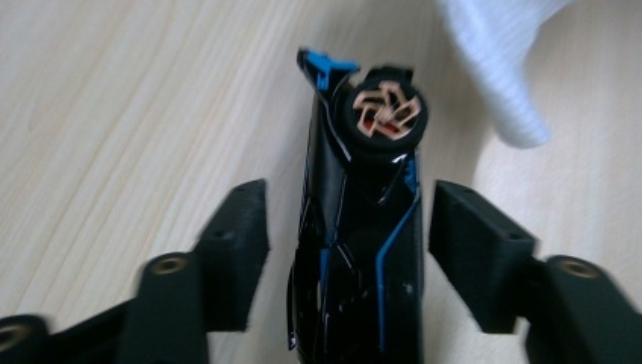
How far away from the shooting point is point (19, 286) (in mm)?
157

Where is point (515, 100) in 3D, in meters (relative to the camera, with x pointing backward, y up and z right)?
(-0.093, 0.023, 0.055)

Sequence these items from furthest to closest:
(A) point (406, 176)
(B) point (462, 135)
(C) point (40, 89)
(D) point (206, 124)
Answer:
(C) point (40, 89) → (D) point (206, 124) → (B) point (462, 135) → (A) point (406, 176)

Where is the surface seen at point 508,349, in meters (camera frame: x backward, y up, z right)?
(-0.112, -0.057, 0.064)

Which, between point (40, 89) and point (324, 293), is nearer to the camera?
point (324, 293)

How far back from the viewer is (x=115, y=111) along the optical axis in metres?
0.18

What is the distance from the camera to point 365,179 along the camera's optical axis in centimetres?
7.4

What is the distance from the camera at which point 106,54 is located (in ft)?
0.65

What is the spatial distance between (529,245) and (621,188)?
9.9 cm

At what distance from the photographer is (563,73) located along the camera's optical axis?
14.9 cm

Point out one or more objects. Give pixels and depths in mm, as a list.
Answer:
- black toy car [364,228]: 75 mm

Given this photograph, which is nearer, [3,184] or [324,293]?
[324,293]

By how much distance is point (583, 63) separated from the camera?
0.15 m

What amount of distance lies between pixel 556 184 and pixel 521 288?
86 millimetres

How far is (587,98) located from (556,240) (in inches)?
2.60

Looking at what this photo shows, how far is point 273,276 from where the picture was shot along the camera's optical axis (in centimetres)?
14.0

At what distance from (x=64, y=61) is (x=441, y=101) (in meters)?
0.22

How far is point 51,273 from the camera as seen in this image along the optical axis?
0.16 m
